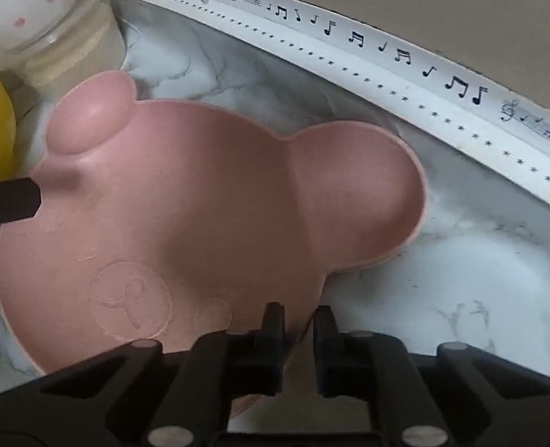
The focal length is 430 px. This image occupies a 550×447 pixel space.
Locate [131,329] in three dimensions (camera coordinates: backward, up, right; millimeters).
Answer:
(-188, -50, -68)

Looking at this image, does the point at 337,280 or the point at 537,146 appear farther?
the point at 337,280

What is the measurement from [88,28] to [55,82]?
0.049 meters

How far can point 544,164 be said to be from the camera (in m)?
0.128

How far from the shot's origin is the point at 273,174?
18.6 cm

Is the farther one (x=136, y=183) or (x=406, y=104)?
(x=136, y=183)

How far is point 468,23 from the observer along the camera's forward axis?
11.8cm

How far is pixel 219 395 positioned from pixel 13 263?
0.552 ft

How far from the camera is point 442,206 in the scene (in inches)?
7.52

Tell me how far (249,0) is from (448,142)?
0.127 metres

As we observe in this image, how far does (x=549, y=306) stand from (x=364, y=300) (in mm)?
86

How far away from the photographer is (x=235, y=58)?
233 mm

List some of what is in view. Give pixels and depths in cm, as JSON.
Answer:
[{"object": "marble counter", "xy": [511, 282], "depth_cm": 16.9}, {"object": "pink bear-shaped plate", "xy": [204, 213], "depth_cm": 19.8}]

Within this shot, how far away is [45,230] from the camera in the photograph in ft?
0.656

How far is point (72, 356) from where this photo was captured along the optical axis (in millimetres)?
175

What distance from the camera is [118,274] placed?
0.200 m

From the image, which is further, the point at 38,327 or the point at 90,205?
the point at 90,205

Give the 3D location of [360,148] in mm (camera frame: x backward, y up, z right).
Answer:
(-167, 30, 34)
